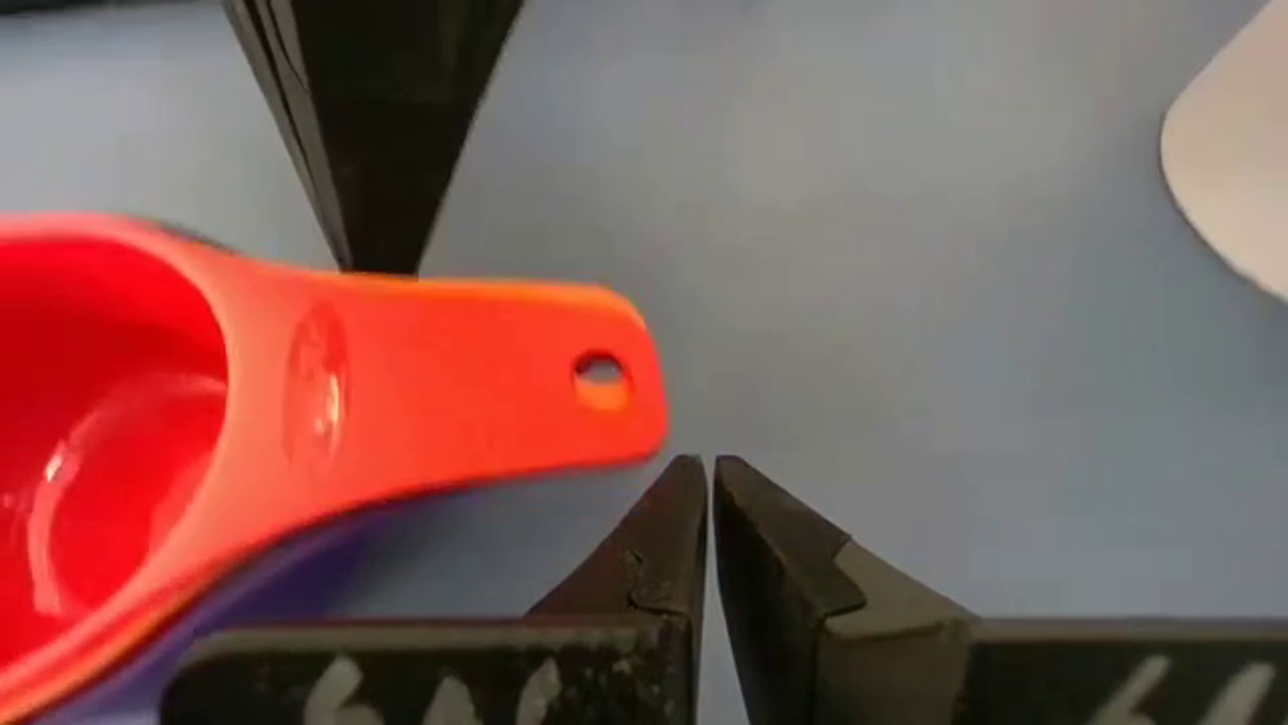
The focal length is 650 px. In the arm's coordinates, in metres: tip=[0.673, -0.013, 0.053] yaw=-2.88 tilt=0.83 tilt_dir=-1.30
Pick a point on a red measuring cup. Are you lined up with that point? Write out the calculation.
Red measuring cup: pixel (244, 395)
Spot straight below the gripper: (697, 538)
Gap right in the image ≈ -0.070 m
Gap up in the image ≈ 0.007 m
Image right, in the arm's axes = (cos(yaw), sin(yaw)) = (cos(-2.88), sin(-2.88)) = (-0.966, -0.259)
Image up, in the arm's axes = (-sin(yaw), cos(yaw)) = (0.259, -0.966)
Move = gap right × image right + gap up × image up = -0.070 × (-0.966, -0.259) + 0.007 × (0.259, -0.966) = (0.069, 0.011) m
New position = tip + move = (0.673, -0.013) + (0.069, 0.011) = (0.742, -0.002) m
Distance to move = √(0.069² + 0.011²) = 0.070 m
Lined up (within 0.02 m)? 0.070 ≥ 0.02, so no
